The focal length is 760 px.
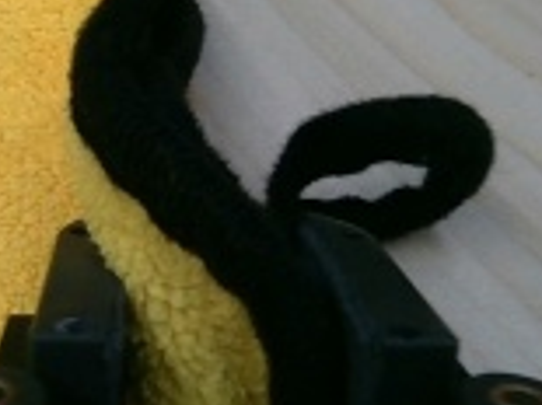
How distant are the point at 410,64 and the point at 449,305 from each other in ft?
0.150

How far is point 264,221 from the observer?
0.262ft

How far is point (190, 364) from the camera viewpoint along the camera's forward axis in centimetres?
7.6

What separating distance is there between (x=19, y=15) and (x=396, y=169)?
0.065 m

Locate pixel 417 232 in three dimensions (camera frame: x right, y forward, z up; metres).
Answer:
(0.020, 0.115, -0.004)

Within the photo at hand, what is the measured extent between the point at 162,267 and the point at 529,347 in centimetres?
6.4

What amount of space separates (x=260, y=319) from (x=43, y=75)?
0.059 metres

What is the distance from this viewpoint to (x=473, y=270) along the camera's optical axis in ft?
0.405

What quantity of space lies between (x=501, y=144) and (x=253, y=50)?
0.045 metres

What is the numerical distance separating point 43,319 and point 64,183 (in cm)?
3.3

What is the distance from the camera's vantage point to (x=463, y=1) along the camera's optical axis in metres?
0.151

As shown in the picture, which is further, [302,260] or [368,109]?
[368,109]

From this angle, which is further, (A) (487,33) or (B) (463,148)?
(A) (487,33)

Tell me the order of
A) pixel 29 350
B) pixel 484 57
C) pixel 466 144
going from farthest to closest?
pixel 484 57 → pixel 466 144 → pixel 29 350

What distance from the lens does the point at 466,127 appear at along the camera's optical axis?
0.116 m

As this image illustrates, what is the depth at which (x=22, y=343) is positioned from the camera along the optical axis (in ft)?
0.248

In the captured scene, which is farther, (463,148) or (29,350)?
(463,148)

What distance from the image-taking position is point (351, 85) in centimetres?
13.9

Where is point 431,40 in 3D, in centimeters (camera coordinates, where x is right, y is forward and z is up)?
(2.8, 14.5, 2.9)

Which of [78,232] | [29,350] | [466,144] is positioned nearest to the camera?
[29,350]

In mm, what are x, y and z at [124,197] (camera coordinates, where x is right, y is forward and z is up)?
(-16, 83, 1)

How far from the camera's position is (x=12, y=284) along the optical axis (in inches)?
3.59

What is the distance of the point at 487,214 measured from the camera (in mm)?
128
